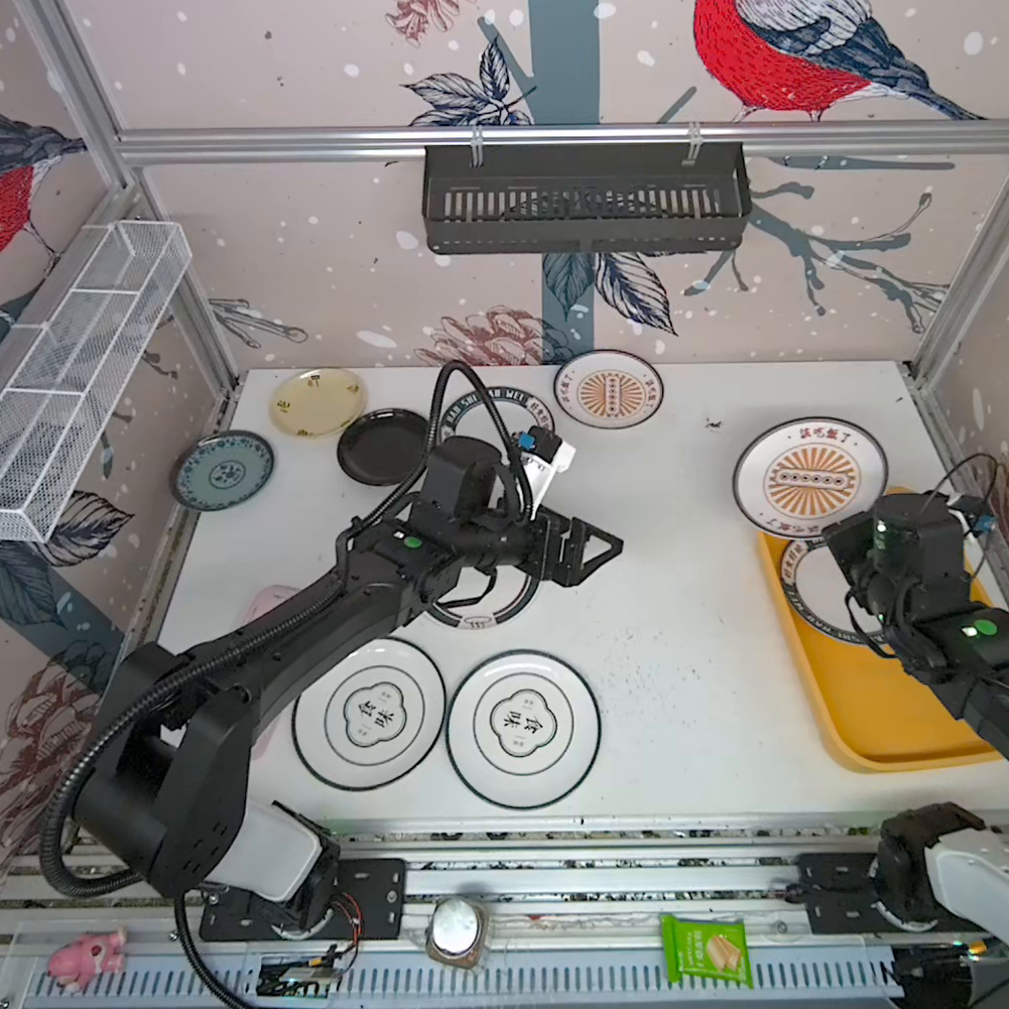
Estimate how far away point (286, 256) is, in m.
1.095
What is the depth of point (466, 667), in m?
0.900
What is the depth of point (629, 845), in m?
0.806
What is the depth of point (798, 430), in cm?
92.9
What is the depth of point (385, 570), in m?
0.593
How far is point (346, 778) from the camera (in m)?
0.810
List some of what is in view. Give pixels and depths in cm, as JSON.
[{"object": "black hanging wire basket", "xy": [475, 200], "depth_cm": 95.5}, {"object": "yellow small plate", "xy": [307, 401], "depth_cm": 118.6}]
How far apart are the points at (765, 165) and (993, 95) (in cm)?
27.8
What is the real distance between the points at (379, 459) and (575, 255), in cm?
42.8
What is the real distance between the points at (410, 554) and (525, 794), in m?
0.347
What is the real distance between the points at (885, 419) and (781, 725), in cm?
55.1
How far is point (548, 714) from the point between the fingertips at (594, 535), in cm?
23.0
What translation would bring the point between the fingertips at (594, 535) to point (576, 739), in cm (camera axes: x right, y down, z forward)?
-1.8, 24.0, 3.6
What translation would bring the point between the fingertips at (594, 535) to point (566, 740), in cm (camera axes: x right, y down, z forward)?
-2.9, 23.9, 3.3
